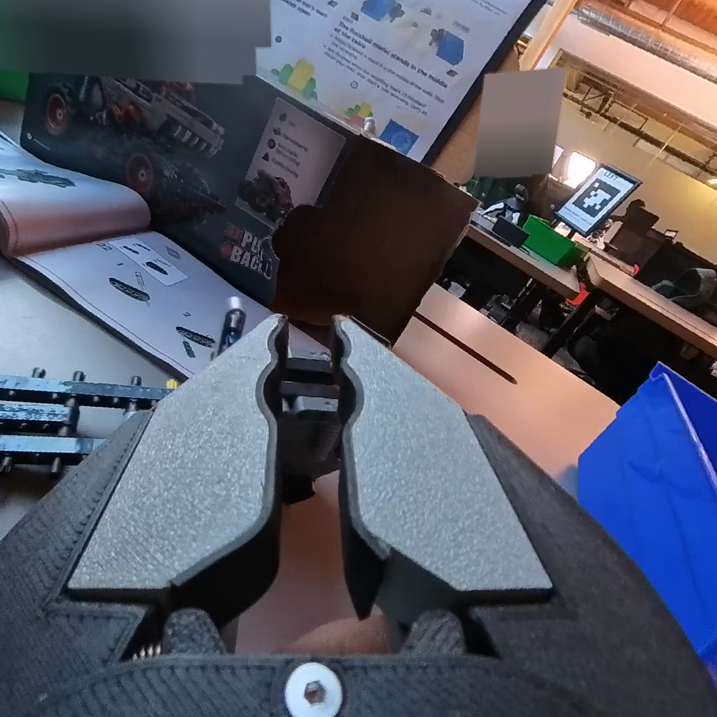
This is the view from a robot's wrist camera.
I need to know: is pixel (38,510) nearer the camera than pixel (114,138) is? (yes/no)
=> yes
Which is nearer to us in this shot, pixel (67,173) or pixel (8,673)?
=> pixel (8,673)
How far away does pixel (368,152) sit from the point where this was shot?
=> 13 inches
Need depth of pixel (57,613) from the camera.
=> 2 inches
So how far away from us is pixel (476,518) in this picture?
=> 3 inches
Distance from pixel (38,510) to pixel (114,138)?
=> 15 inches
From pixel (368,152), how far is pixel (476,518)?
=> 12 inches
